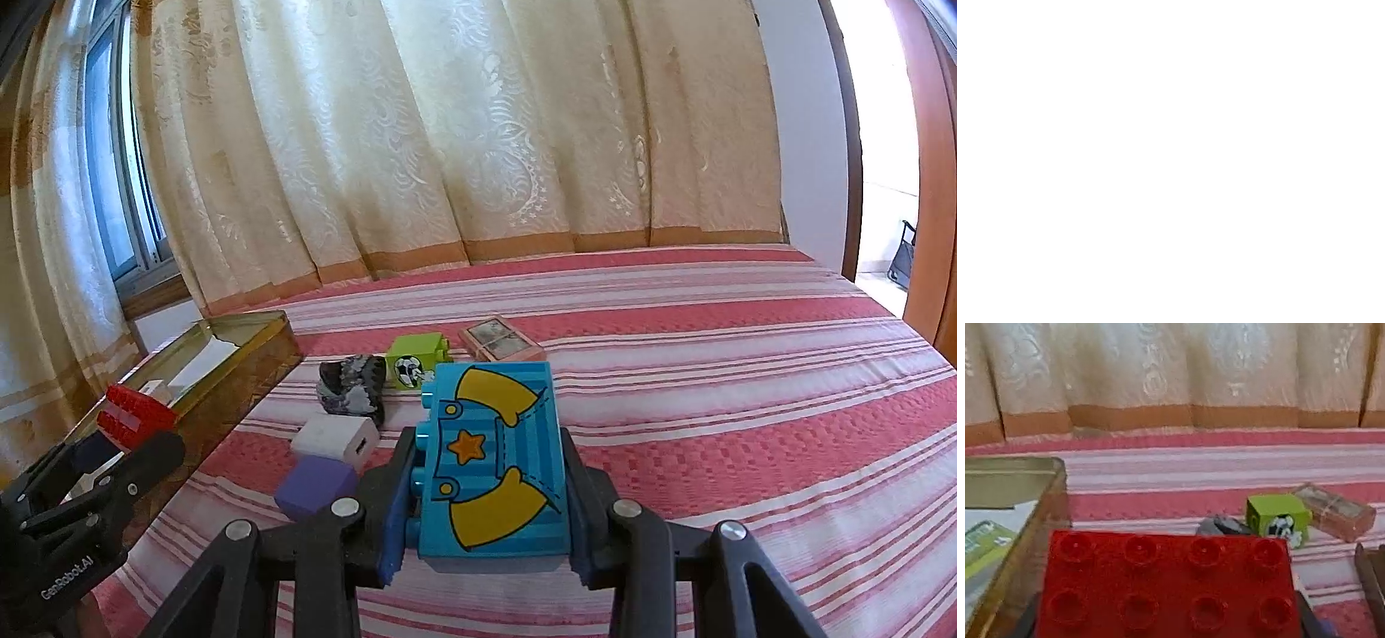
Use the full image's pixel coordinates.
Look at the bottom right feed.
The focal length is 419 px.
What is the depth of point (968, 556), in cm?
22.0
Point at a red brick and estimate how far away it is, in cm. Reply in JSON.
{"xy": [1170, 593], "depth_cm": 9.4}
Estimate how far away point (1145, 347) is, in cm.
48.3
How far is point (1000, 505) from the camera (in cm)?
32.9
